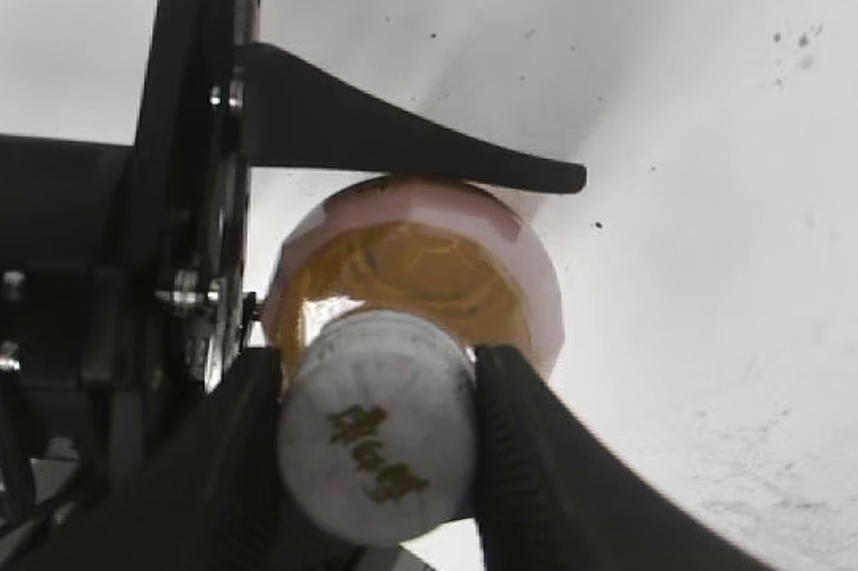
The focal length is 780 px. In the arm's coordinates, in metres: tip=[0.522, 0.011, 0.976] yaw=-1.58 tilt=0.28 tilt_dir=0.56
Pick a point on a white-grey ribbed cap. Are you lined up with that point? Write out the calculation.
White-grey ribbed cap: at (378, 440)
Going straight down, the gripper lands at: (382, 406)
Gap right in the picture ≈ 0.002 m
Gap up in the picture ≈ 0.002 m
Picture right, in the arm's axes = (cos(yaw), sin(yaw)) = (cos(-1.58), sin(-1.58)) = (-0.009, -1.000)
Picture up, in the arm's axes = (-sin(yaw), cos(yaw)) = (1.000, -0.009)
Move = gap right × picture right + gap up × picture up = 0.002 × (-0.009, -1.000) + 0.002 × (1.000, -0.009) = (0.002, -0.002) m
Goal = tip + move = (0.522, 0.011) + (0.002, -0.002) = (0.524, 0.009) m
Distance to move = √(0.002² + (-0.002)²) = 0.003 m
Lined up (within 0.02 m)? 0.003 < 0.02, so yes
